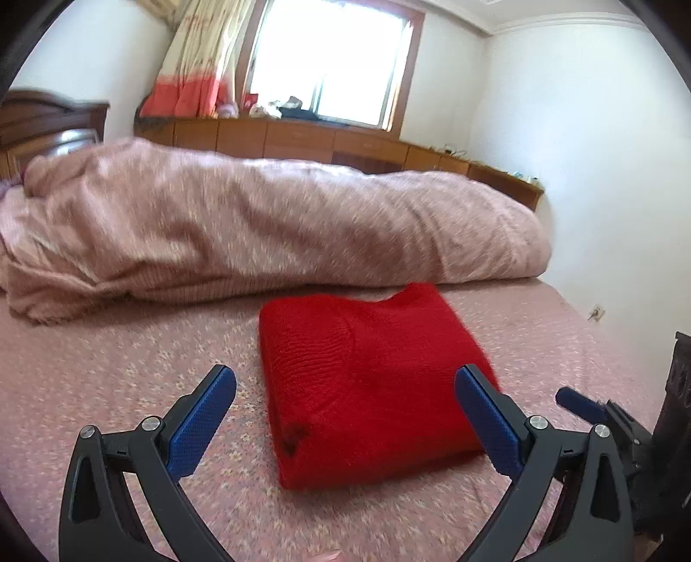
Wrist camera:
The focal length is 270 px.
Q1. nearer the camera? the point at (530, 239) or the point at (393, 107)
A1. point at (530, 239)

Q2. nearer the camera? the point at (286, 116) or the point at (419, 183)
A2. point at (419, 183)

Q3. Estimate the distance between the camera and the point at (459, 100). (in metres) Digits only.
A3. 1.93

Q4. Depth reading at the point at (411, 166), in metres? Digits only.
A4. 1.91

